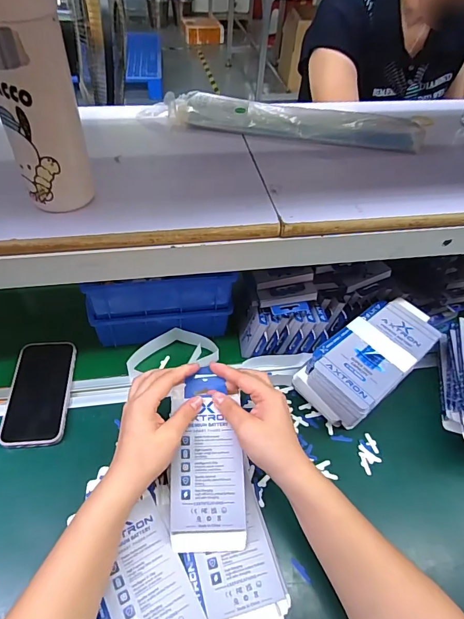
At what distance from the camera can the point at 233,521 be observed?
1.277ft

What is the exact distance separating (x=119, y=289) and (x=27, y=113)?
0.745ft

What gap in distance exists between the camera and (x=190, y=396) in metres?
0.433

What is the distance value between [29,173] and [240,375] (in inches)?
11.09

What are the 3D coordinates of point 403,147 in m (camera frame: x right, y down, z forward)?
(0.216, -0.203, 0.516)

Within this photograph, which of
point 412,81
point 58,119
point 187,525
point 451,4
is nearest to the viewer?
point 58,119

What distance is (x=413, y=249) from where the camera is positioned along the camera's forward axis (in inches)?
17.59

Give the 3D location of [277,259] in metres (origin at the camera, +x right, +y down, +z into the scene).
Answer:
(0.057, -0.062, 0.502)

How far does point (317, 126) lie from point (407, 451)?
1.428 ft

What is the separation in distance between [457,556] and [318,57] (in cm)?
91.6

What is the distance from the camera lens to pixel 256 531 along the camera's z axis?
0.406 metres

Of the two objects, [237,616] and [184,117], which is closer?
[237,616]

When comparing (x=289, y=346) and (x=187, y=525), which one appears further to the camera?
(x=289, y=346)

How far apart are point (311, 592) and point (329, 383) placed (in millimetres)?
214

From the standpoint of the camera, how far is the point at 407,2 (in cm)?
82.0

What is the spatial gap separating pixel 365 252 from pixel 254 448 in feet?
0.844

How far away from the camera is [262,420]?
0.388 m

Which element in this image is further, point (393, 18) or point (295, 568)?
point (393, 18)

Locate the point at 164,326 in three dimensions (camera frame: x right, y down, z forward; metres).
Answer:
(-0.095, 0.024, 0.539)

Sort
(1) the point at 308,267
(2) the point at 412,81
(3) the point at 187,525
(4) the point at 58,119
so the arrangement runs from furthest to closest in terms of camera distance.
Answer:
1. (2) the point at 412,81
2. (1) the point at 308,267
3. (3) the point at 187,525
4. (4) the point at 58,119

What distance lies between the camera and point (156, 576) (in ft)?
1.212

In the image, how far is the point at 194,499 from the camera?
1.295 feet

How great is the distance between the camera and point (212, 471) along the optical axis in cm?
40.5
